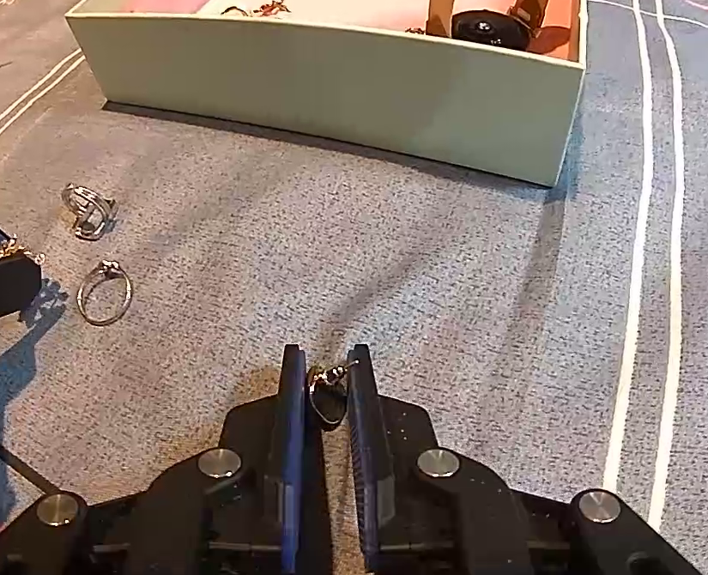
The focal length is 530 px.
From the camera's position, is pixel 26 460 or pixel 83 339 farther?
pixel 83 339

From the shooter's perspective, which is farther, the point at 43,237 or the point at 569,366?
the point at 43,237

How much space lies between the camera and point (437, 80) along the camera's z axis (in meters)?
0.15

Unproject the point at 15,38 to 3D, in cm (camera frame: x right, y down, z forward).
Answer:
(-24.5, -17.5, 29.3)

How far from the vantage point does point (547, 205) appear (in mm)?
159

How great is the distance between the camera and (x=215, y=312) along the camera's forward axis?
146 mm

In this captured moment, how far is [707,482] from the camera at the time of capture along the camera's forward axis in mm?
104

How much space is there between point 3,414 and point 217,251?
0.09 m

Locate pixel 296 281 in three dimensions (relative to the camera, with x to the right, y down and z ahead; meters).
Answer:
(-0.016, -0.002, 0.151)

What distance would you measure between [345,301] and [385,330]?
0.01 meters

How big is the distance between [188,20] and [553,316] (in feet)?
0.49

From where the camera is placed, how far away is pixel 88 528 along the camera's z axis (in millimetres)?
63

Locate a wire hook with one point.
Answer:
(329, 395)

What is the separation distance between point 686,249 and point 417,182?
0.09 m

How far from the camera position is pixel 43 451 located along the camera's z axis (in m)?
0.12

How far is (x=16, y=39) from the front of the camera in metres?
0.29

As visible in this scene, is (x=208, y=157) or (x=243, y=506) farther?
(x=208, y=157)

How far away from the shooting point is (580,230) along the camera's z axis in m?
0.15
